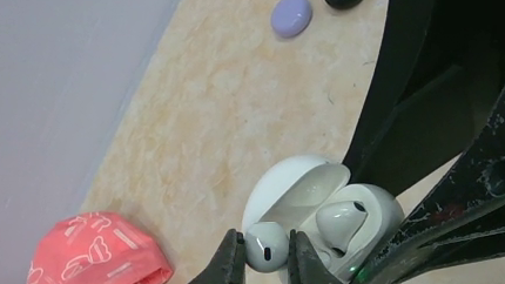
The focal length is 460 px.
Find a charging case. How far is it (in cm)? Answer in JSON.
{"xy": [304, 183], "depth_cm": 14.5}
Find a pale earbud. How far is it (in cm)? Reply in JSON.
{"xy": [266, 237], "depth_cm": 14.3}
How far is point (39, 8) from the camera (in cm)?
56.9
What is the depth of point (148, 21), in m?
0.68
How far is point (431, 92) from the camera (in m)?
0.13
